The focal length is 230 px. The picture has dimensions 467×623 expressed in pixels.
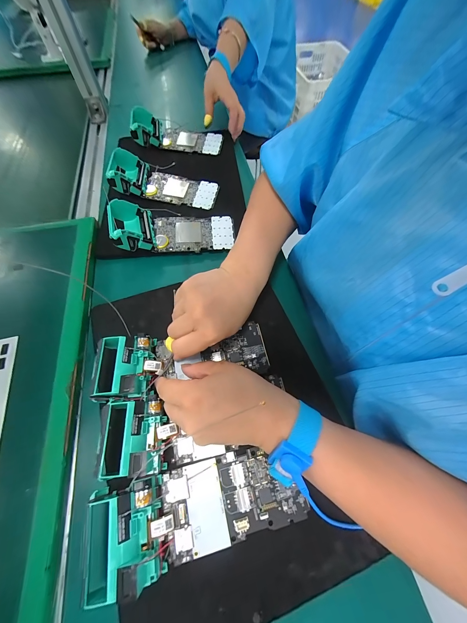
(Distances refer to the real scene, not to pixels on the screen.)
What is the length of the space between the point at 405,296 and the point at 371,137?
0.454 ft

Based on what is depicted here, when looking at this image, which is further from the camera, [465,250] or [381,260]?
[381,260]

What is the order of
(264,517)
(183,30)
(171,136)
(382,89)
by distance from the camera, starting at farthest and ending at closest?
(183,30) → (171,136) → (264,517) → (382,89)

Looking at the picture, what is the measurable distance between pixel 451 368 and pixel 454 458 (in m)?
0.077

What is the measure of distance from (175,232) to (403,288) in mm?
310

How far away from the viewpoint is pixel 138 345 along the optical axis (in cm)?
25.9

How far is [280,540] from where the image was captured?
0.667 feet

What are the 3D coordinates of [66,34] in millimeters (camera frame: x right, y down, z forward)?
(-358, -594, 497)

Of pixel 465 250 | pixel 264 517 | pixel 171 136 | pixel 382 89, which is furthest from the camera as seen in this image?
pixel 171 136

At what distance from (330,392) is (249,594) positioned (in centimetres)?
18.4

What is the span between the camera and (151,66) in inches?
25.81

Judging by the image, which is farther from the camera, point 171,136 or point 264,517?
point 171,136

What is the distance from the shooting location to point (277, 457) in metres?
0.190

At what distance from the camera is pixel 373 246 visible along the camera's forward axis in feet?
0.643

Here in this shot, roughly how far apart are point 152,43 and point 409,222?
0.959 m

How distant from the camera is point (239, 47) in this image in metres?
0.468

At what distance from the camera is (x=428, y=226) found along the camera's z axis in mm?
161

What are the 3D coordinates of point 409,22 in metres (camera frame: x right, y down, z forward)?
(0.122, -0.200, 0.160)

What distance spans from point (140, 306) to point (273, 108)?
0.858m

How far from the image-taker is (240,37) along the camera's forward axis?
0.459 m

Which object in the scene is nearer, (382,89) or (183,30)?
(382,89)

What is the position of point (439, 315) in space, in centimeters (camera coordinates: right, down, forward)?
(13.9, 0.2, 15.6)

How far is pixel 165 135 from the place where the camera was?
0.494 meters
